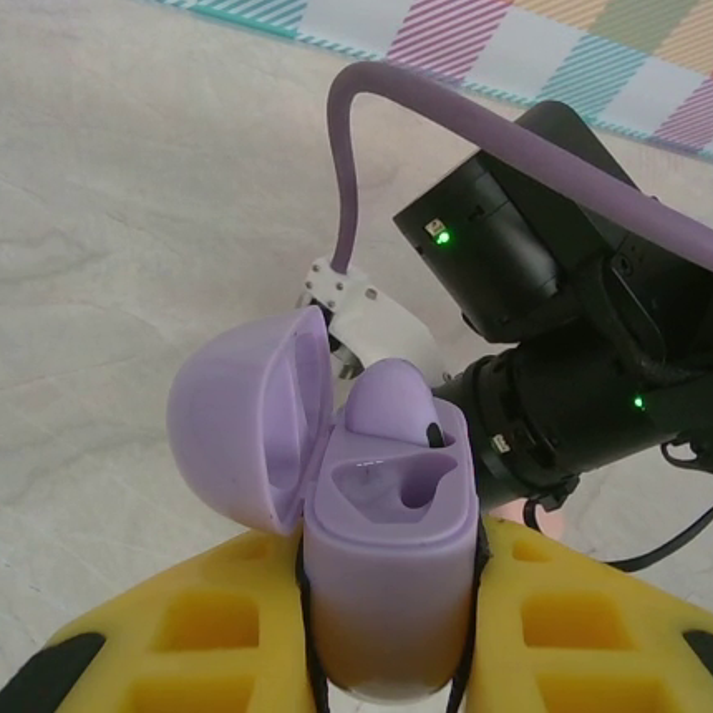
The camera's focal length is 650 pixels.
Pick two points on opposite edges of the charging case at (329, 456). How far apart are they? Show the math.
Real span ≈ 4.7 cm
Opposite edges: (237, 328), (464, 641)
Span in the image = sqrt((464 - 237)^2 + (641 - 328)^2) = 387 px
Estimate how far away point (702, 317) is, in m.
0.207
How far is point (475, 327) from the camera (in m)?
0.238
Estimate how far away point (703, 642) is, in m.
0.061
